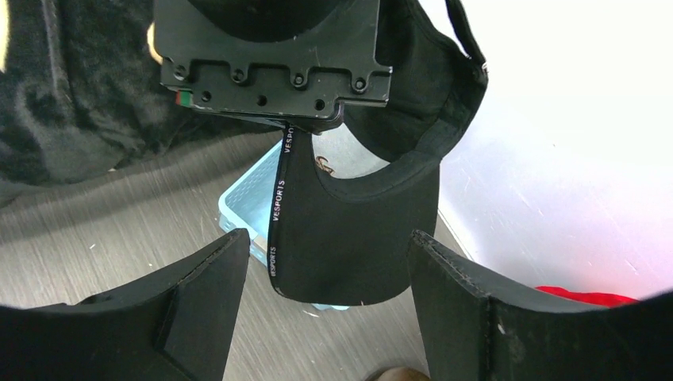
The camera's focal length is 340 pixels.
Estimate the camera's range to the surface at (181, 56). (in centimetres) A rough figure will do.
The camera is 11 centimetres from the surface at (181, 56).

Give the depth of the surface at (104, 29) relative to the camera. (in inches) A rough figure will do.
The surface at (104, 29) sits about 12 inches away.

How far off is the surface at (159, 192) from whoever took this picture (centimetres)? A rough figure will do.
47 centimetres or so.

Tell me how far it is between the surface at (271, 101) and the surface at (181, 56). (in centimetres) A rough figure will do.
The distance is about 3 centimetres.

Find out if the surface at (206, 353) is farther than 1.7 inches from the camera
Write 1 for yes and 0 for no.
1

